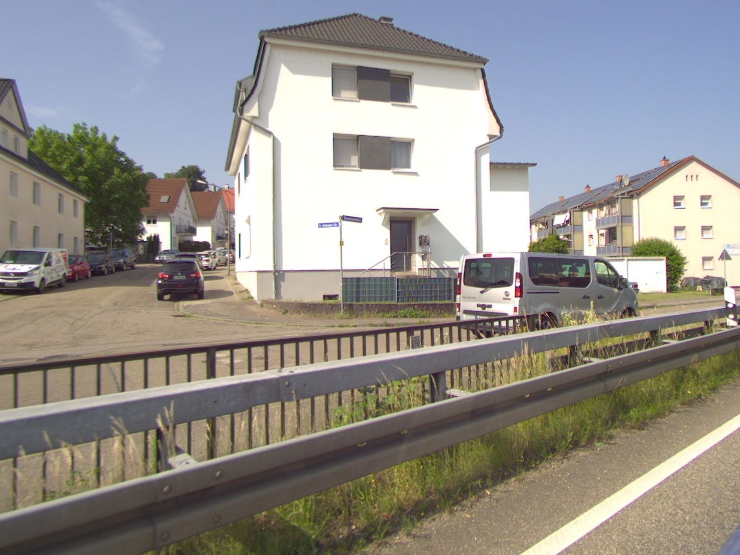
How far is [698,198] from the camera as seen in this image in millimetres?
44599

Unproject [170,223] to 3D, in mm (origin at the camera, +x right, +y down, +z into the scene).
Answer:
(-27374, -7152, 68495)

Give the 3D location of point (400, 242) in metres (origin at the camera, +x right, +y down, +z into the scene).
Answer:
(1.44, -1.62, 24.05)

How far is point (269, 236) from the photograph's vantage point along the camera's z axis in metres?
19.5

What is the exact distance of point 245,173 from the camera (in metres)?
23.7

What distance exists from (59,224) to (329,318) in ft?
95.1

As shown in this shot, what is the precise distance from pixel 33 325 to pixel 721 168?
51.4m

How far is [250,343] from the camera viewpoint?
441 inches

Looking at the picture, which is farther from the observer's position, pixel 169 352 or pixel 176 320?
pixel 176 320

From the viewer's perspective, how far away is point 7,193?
27.4m

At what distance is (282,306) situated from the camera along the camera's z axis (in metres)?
17.0

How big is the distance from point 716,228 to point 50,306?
4988cm

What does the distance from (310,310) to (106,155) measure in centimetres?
4487

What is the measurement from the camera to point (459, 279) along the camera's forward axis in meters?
11.4

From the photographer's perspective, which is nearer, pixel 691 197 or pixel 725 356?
pixel 725 356

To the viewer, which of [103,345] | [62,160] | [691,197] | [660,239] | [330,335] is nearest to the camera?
[103,345]

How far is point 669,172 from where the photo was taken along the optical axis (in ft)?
146

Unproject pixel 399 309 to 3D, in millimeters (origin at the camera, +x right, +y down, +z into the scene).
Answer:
(968, 1039, 17095)

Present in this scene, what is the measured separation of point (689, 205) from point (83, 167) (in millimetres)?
56229

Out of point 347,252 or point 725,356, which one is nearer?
point 725,356

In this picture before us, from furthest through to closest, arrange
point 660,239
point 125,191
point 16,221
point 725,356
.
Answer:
point 125,191, point 660,239, point 16,221, point 725,356

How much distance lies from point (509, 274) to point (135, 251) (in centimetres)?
5187

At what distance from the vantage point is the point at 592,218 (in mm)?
54036
